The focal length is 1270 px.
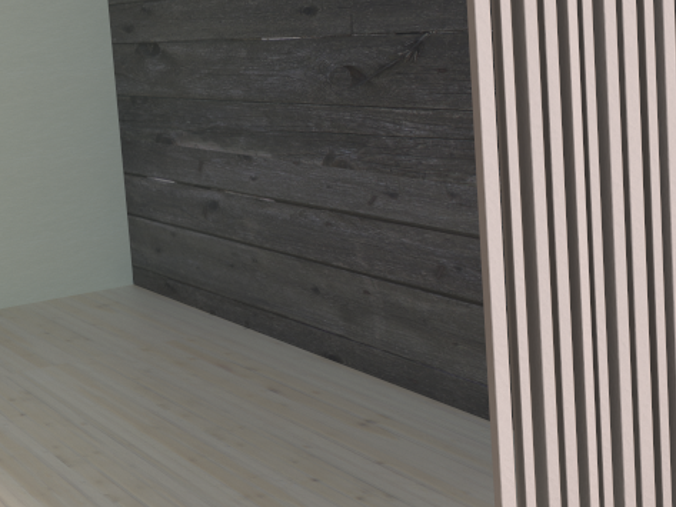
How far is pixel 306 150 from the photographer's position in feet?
11.9

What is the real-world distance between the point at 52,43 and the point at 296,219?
57.7 inches

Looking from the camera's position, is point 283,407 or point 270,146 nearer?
point 283,407

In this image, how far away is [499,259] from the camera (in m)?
1.35

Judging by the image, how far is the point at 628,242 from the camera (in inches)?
58.0

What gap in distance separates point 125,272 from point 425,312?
1.99 meters

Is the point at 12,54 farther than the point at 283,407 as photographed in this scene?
Yes

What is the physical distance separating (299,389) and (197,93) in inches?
48.1

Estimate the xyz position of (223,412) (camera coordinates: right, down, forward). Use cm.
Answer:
(-29, 41, 331)

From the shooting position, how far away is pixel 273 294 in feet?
13.0

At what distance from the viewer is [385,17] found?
318cm

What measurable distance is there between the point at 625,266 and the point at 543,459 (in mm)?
237

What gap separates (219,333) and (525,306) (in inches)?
110

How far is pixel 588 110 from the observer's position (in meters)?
1.39

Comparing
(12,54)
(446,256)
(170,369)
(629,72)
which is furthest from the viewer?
(12,54)

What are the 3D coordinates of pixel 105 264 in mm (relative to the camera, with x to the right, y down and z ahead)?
(-888, 41, 4893)

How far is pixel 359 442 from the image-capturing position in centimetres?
301

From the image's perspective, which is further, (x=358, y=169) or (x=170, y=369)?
(x=170, y=369)

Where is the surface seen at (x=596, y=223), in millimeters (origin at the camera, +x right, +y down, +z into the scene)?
(291, -34, 1418)

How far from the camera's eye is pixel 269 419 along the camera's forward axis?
3.23 metres

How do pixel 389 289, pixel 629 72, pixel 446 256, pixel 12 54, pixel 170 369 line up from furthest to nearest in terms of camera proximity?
1. pixel 12 54
2. pixel 170 369
3. pixel 389 289
4. pixel 446 256
5. pixel 629 72

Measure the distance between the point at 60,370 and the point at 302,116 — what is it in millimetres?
1046

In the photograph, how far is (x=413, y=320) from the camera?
130 inches
